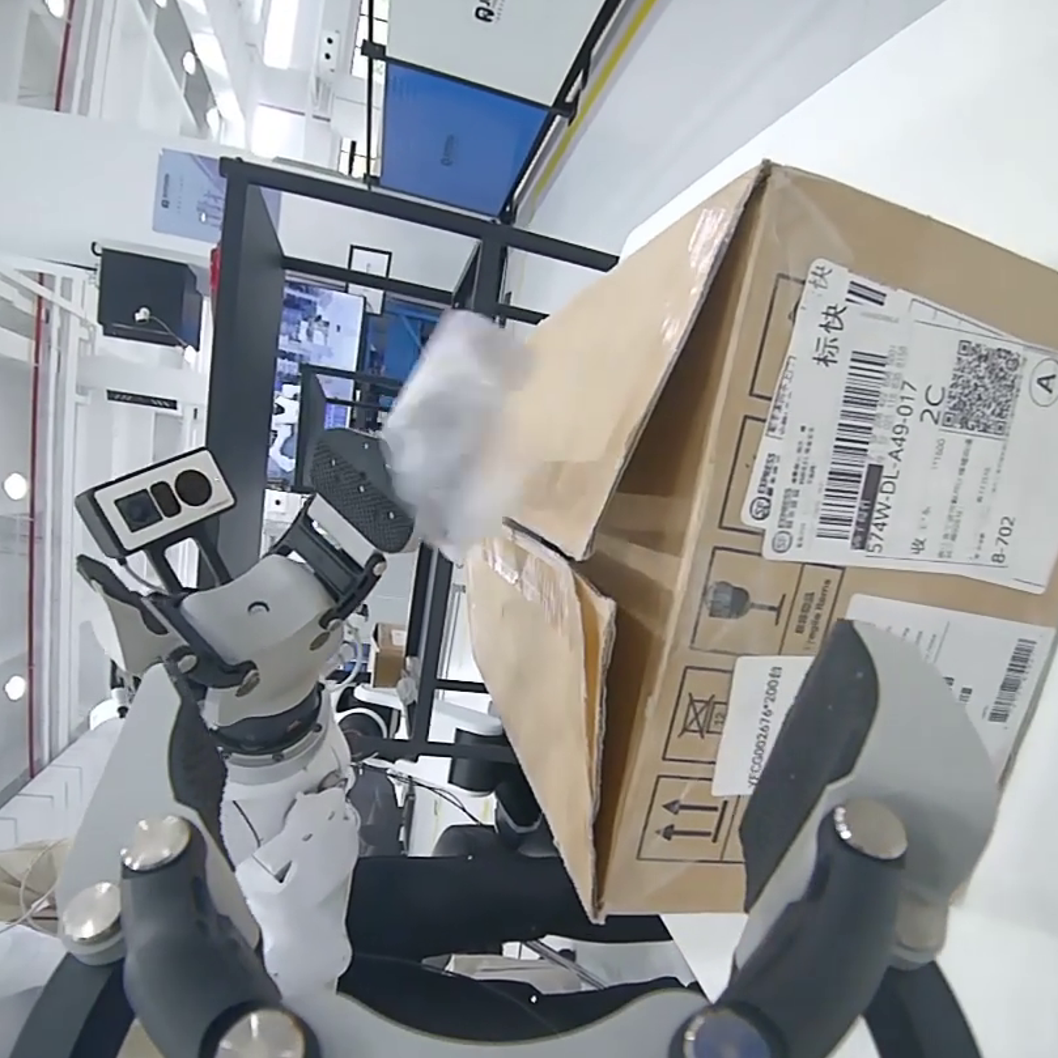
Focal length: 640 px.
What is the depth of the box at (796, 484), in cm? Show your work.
Physical span: about 23.6 cm
Edges: (652, 911), (891, 204)
Span in the image = sqrt((891 - 652)^2 + (911 - 204)^2) = 746 px
Depth = focal length * physical span / span in the image = 640 * 23.6 / 746 = 20.2 cm
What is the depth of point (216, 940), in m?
0.07
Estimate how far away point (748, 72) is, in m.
1.72
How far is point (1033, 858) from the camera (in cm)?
22.9
